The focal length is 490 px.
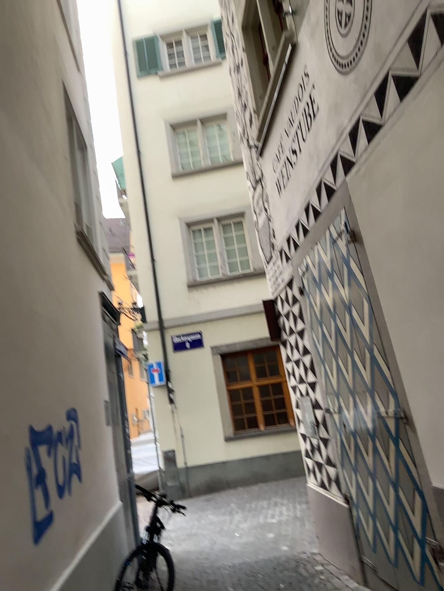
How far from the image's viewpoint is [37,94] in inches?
164

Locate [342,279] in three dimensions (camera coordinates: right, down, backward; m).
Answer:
(0.86, -0.10, -3.55)

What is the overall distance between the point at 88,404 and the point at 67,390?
0.91 m

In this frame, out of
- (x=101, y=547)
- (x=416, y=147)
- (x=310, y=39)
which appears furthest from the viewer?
(x=101, y=547)

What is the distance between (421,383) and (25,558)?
214cm

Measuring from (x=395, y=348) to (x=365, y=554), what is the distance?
2.02 meters

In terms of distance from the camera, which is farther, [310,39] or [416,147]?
[310,39]

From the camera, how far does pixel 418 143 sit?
7.58ft

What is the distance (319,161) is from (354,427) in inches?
79.0

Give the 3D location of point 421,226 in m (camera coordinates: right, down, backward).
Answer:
(0.96, -0.33, -2.39)

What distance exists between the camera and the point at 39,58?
453cm

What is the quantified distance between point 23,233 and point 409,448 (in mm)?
2646

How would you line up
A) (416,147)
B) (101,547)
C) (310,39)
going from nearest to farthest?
(416,147) → (310,39) → (101,547)

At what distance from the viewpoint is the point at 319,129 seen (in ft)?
11.5

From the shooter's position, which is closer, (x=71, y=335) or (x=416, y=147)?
(x=416, y=147)

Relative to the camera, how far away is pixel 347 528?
4406 millimetres

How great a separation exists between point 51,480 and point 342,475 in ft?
7.96

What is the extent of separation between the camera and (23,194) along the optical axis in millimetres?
3152

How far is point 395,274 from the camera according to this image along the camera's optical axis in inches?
108

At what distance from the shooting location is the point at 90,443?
4.51m

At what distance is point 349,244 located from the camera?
330 centimetres

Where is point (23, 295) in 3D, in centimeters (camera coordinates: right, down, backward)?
(-114, 1, -283)
